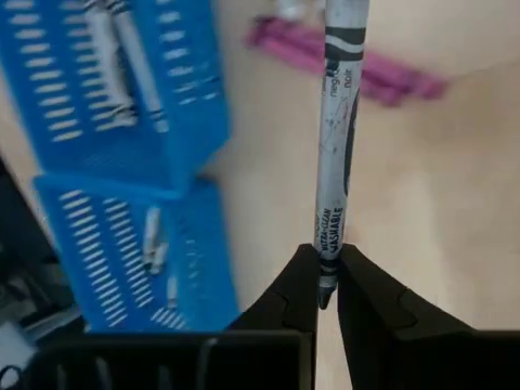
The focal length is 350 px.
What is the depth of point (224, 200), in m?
0.229
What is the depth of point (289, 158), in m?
0.194
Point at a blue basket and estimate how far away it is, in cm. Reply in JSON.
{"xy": [95, 216], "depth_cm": 24.8}
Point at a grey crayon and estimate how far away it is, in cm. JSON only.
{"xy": [334, 158], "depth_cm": 8.2}
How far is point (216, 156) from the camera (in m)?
0.218
